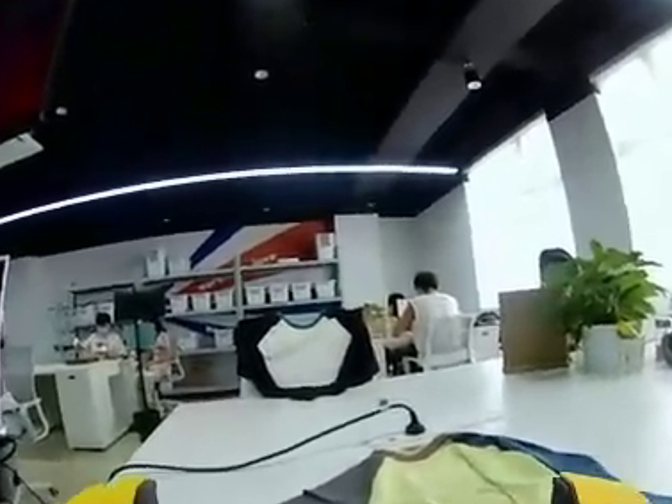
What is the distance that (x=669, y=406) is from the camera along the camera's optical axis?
42.7cm

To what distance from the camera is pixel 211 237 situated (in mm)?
5520

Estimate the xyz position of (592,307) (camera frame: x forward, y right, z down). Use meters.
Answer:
(0.831, 0.689, 0.122)

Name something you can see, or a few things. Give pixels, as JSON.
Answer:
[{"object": "black cable", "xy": [282, 449]}]

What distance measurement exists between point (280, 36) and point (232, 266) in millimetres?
3641

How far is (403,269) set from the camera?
5689mm

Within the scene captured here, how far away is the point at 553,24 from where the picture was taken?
75.36 inches

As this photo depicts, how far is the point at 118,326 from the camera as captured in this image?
3.892 meters

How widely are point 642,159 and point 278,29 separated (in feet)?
8.823

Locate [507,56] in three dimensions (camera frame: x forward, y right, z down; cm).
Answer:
(236.9, 124.5, -155.6)

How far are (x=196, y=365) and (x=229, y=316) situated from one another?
33.40 inches

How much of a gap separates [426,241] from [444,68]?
3490mm

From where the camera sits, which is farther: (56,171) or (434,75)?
(56,171)

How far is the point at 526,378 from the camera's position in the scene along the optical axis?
89.4 centimetres

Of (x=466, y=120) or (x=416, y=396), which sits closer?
(x=416, y=396)

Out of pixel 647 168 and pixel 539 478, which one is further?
pixel 647 168

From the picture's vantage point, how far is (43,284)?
482.1cm

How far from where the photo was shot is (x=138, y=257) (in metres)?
5.229
